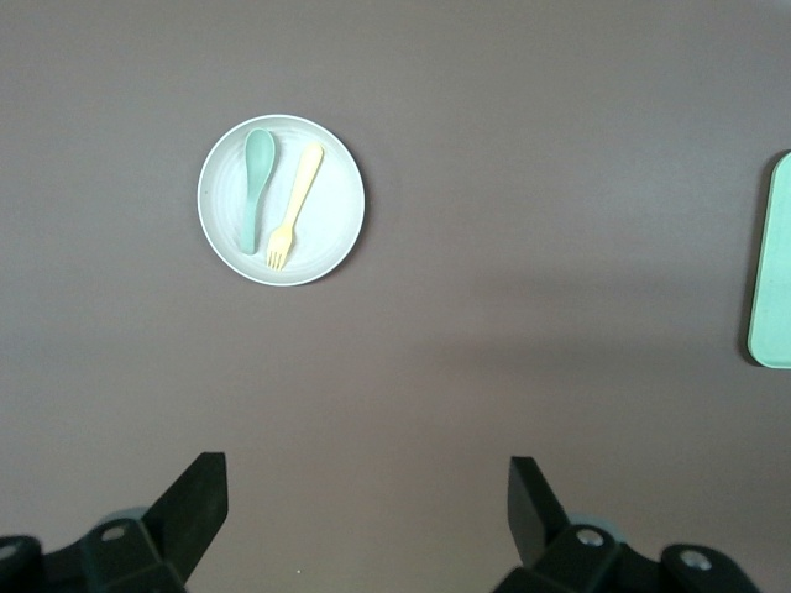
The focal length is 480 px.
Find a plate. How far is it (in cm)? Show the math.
Position in the image: (328, 227)
Edge pixels: (281, 115), (281, 285)
Size in the image = 285 − 115 = 170 px
Actual size ≈ 20.3 cm
Distance from the camera = focal length × actual size ÷ size in the image = 480 × 20.3 ÷ 170 = 57.3 cm
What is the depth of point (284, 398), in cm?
62.4
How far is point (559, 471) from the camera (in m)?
0.63
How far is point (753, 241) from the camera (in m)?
0.58
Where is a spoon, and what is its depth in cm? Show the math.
Position in the image: (260, 145)
Edge pixels: (254, 251), (261, 129)
Size in the image = √((261 − 254)² + (251 − 129)²) = 122 px
Actual size ≈ 14.5 cm
Distance from the camera = focal length × actual size ÷ size in the image = 480 × 14.5 ÷ 122 = 57.0 cm
